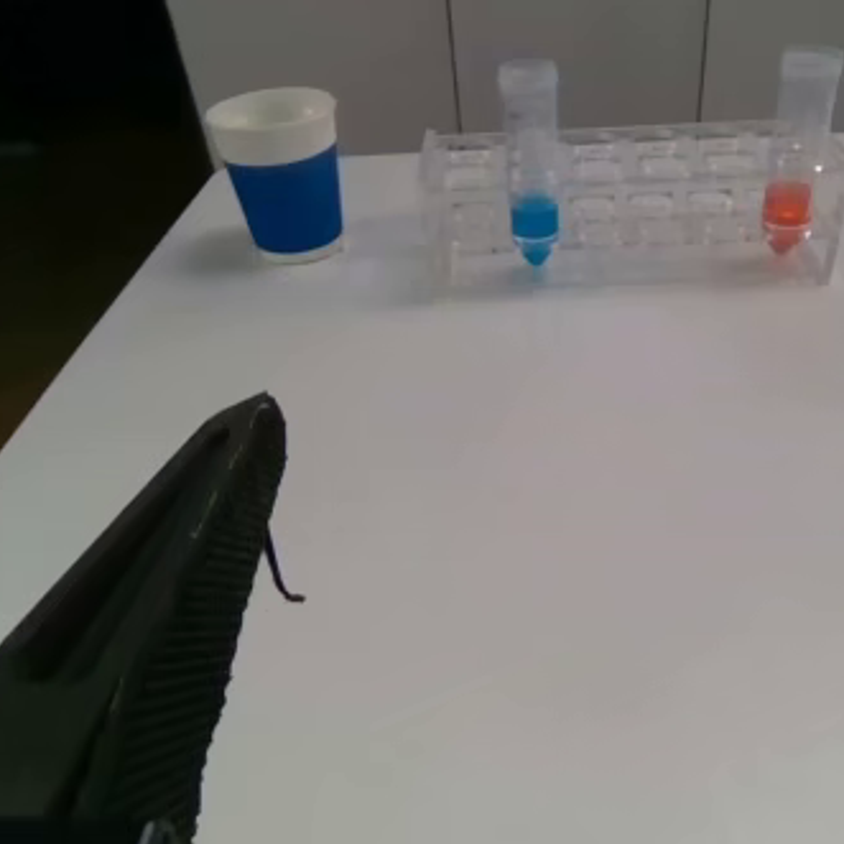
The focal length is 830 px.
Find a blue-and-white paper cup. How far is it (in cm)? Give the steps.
Location: (269, 123)
Endpoints: (270, 90), (279, 261)
Apparent span = sqrt((279 - 270)^2 + (261 - 90)^2) = 171 px
Actual span: about 10.6 cm
Depth = focal length * actual span / apparent span = 830 * 10.6 / 171 = 51.5 cm
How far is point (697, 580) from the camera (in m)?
0.320
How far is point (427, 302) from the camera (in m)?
0.492
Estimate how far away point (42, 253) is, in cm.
237.7
